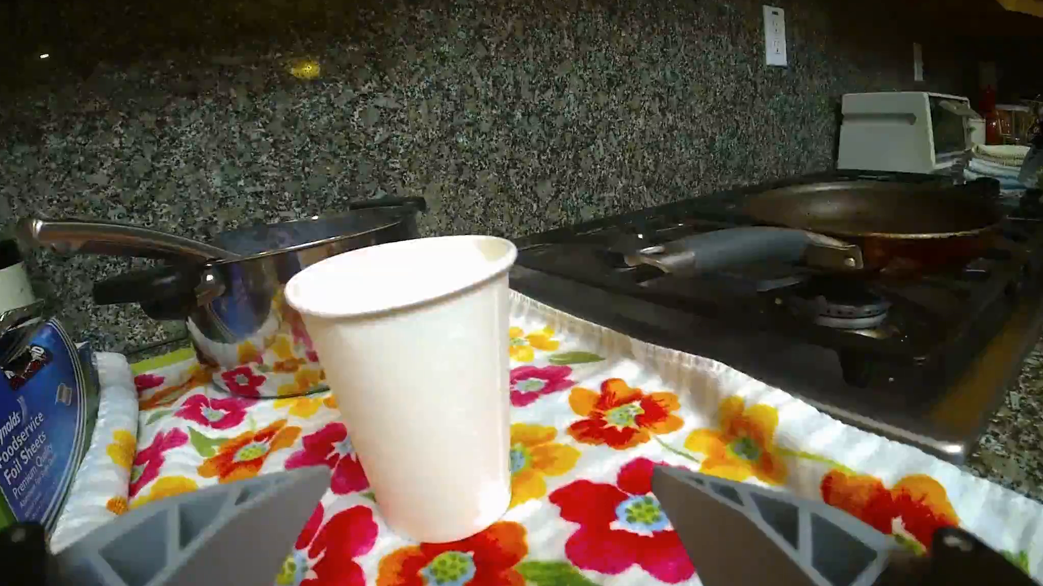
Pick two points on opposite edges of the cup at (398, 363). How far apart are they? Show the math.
Actual span ≈ 12.2 cm
Opposite edges: (394, 530), (401, 242)
Span in pixels = sqrt((401 - 394)^2 + (530 - 242)^2) = 288 px
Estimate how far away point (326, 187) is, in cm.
56.0
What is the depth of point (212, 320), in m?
0.326
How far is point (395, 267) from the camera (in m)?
0.214
